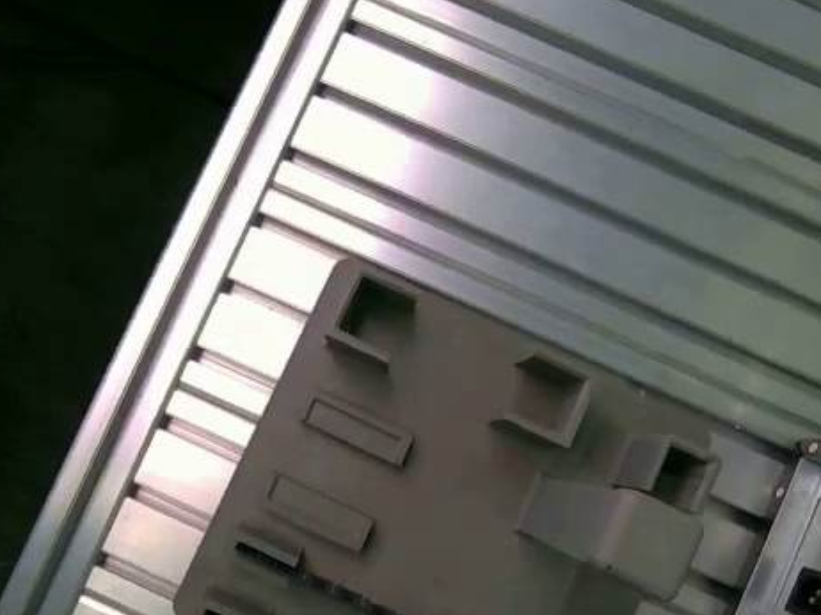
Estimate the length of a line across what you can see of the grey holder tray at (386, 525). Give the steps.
Actual size ≈ 21.5 cm
Opposite edges: (256, 431), (634, 609)
Size in the image = √((634 − 256)² + (609 − 431)²) = 418 px
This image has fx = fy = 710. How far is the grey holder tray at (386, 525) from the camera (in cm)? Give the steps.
Depth = focal length × actual size / size in the image = 710 × 21.5 / 418 = 36.5 cm
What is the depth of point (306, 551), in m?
0.36
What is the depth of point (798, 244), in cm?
37.4
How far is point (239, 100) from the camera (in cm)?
37.9
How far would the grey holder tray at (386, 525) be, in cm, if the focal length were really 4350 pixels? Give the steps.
Depth = focal length × actual size / size in the image = 4350 × 21.5 / 418 = 223.7 cm
